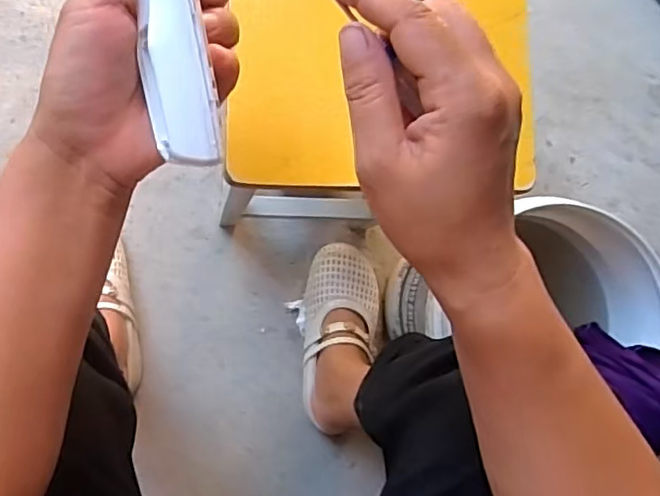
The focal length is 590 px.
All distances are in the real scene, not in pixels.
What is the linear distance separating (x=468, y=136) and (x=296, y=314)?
2.057 ft

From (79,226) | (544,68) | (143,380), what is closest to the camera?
(79,226)

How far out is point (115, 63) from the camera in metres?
0.261

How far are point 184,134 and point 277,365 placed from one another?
620 millimetres

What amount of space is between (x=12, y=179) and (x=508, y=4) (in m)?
0.383

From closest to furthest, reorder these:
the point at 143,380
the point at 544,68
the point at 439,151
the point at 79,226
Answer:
1. the point at 439,151
2. the point at 79,226
3. the point at 143,380
4. the point at 544,68

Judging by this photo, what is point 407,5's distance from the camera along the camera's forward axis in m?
0.237

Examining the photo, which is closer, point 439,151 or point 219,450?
point 439,151

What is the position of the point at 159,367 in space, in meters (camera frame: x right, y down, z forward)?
(-0.239, 0.162, 0.797)

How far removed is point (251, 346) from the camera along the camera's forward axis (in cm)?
83.0

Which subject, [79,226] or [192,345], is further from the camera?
[192,345]

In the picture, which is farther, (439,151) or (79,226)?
(79,226)

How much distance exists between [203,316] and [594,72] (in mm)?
714

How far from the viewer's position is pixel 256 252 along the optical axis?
839mm

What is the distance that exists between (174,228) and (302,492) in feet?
1.341

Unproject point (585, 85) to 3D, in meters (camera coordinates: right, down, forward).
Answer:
(0.395, -0.260, 0.963)

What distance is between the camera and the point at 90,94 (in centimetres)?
25.4

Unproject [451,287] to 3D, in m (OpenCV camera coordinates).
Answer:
(0.052, 0.017, 0.269)

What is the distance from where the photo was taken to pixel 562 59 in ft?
3.164

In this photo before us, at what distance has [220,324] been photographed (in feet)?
2.687

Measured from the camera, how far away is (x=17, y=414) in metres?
0.266

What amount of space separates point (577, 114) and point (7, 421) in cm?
91.7

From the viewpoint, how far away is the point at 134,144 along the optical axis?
0.909 ft
